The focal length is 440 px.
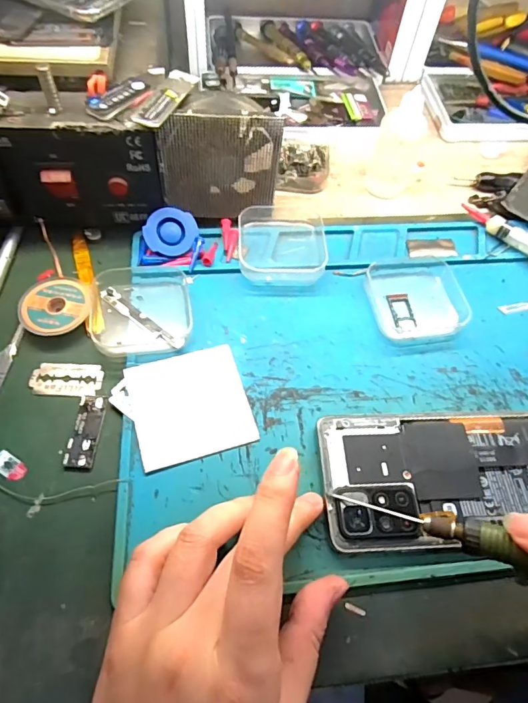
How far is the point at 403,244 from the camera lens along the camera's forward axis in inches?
13.47

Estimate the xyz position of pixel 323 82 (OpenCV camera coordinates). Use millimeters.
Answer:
(60, -275, 452)

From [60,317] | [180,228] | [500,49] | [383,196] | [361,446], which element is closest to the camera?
[361,446]

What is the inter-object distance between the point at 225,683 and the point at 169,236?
0.859ft

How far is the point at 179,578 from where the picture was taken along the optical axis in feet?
0.62

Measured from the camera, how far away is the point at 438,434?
0.26 meters

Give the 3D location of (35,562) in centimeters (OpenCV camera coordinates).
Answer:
(-11.5, 10.6, 22.2)

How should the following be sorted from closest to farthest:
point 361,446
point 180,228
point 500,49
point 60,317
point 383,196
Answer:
point 361,446, point 60,317, point 180,228, point 383,196, point 500,49

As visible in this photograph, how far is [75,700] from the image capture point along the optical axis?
19.7 cm

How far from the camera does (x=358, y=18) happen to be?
19.69 inches

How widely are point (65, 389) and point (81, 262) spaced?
98 mm

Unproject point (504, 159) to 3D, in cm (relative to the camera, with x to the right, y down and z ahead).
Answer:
(22.5, -18.0, 41.5)

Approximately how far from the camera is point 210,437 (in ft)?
0.85

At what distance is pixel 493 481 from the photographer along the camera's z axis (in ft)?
0.81

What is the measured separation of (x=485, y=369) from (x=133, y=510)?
236 millimetres

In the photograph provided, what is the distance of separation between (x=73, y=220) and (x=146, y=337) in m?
0.11

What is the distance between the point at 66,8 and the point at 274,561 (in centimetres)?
32.8

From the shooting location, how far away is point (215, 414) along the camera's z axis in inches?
10.48

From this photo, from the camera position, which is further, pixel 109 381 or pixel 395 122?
pixel 395 122

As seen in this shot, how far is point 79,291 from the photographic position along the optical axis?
0.29 meters

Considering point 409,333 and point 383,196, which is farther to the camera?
point 383,196

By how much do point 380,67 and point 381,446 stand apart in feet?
1.28

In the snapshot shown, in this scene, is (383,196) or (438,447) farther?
(383,196)
